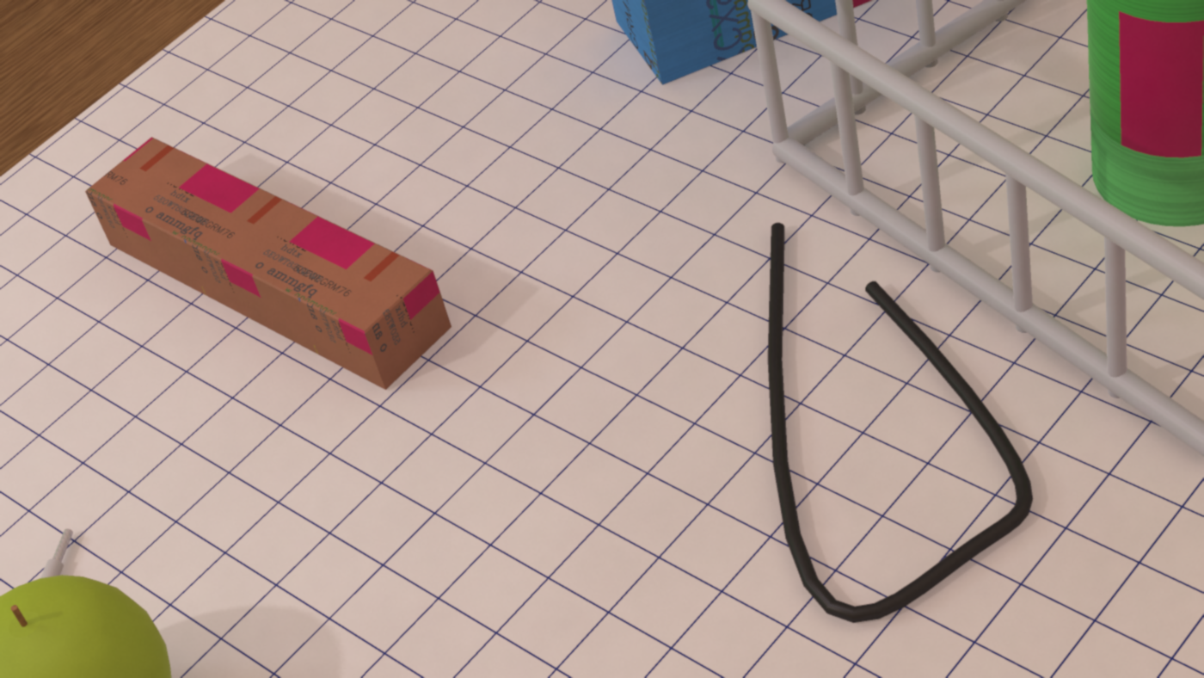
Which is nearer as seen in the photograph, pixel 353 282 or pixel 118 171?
pixel 353 282

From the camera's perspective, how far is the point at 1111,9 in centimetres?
87.4

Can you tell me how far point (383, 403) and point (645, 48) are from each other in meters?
0.241

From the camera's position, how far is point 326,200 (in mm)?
1054

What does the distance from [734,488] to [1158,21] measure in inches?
9.91

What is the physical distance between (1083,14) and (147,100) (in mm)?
481

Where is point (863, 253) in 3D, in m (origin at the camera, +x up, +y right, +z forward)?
(0.038, 0.116, 0.961)

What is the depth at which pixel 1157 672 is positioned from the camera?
78.3 centimetres

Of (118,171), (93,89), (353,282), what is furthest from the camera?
(93,89)

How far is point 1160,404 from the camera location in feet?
2.799

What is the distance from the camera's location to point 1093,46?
904 millimetres

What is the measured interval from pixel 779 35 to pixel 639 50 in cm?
7.0

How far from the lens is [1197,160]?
909mm

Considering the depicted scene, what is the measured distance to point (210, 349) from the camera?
3.264 feet

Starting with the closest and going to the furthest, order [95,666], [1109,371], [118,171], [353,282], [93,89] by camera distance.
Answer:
1. [95,666]
2. [1109,371]
3. [353,282]
4. [118,171]
5. [93,89]

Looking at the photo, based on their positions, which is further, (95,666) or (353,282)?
(353,282)

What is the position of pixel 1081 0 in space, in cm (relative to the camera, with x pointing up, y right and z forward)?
(16.5, 23.4, 105.5)

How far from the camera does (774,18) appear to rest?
0.935 meters

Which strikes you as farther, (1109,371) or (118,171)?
(118,171)

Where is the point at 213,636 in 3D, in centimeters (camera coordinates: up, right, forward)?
(-12.0, -15.7, 87.6)

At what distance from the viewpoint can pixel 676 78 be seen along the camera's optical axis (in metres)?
1.068

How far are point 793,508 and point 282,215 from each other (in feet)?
0.943

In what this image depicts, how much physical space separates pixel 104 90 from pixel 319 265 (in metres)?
1.589
